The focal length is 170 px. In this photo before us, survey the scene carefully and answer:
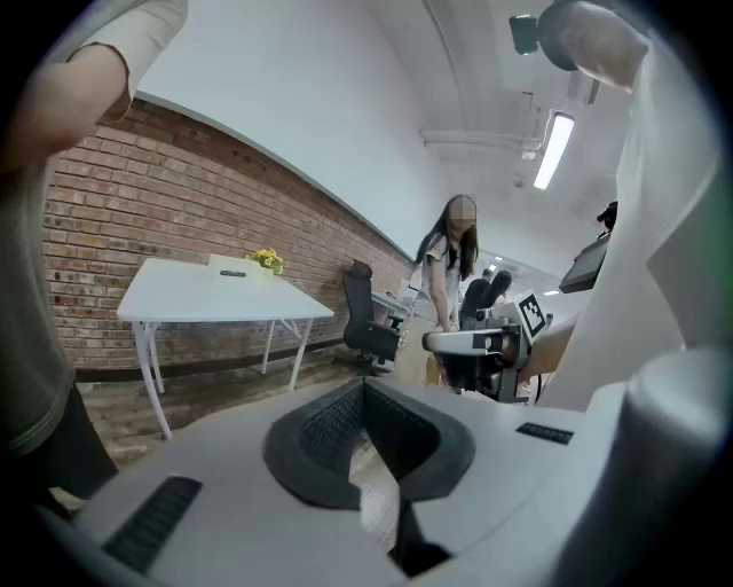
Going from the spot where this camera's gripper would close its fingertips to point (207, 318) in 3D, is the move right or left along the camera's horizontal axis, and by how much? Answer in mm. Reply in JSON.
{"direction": "left", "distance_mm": 446}

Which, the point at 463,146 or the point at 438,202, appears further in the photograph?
the point at 438,202

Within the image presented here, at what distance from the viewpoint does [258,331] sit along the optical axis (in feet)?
3.847

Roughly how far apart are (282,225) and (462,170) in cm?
303.7

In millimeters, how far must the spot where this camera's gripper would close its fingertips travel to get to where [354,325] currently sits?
1409

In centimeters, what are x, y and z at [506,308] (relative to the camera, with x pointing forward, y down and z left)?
(20.6, 2.2, -20.1)

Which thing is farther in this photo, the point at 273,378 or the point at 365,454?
the point at 273,378

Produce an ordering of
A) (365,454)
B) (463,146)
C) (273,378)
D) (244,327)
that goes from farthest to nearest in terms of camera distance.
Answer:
(463,146) > (273,378) > (244,327) > (365,454)

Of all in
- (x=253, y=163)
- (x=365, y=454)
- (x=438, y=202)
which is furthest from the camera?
(x=438, y=202)

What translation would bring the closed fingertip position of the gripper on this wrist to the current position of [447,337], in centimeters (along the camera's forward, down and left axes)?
(8.4, 0.0, -9.1)

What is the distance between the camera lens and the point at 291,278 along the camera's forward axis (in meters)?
1.244

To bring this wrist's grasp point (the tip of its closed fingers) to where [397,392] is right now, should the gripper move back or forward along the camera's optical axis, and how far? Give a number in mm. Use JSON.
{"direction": "back", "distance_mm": 26}

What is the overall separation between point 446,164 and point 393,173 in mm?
1700

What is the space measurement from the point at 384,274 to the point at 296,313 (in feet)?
6.175

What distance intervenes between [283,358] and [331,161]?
5.365 feet

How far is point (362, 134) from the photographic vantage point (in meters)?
1.064

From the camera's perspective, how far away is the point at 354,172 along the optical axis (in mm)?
1162

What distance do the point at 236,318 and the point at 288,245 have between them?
0.804 m

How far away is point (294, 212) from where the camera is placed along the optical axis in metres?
1.074

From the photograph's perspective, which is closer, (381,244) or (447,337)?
(447,337)

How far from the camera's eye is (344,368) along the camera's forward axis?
1.709 meters

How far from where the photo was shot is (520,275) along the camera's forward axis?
334.1 cm

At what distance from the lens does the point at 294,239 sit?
115.2cm

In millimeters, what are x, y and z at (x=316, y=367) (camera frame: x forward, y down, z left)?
(1563, 714, 471)

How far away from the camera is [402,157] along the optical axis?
155.3cm

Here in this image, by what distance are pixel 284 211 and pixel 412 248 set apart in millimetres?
1993

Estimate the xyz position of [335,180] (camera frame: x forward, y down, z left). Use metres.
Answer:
(1.064, -0.783, 0.211)
